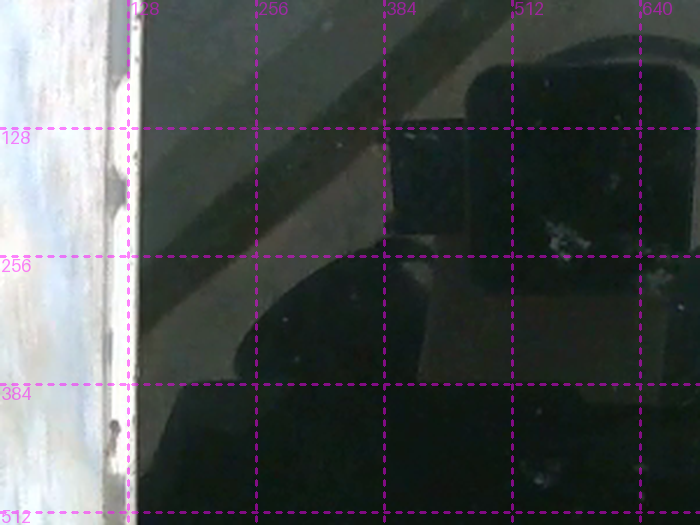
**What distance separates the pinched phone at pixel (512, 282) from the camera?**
8.8 cm.

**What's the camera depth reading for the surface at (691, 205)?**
8.5 cm.

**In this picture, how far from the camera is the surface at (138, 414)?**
9.5 cm.

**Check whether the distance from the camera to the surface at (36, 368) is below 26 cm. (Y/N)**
Y.

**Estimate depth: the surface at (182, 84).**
9.3 cm.

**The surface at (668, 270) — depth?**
8.5 cm.

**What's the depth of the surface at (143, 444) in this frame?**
9.5 cm.

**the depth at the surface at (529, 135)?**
8.7 cm.

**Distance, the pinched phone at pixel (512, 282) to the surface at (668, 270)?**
1.5 cm.

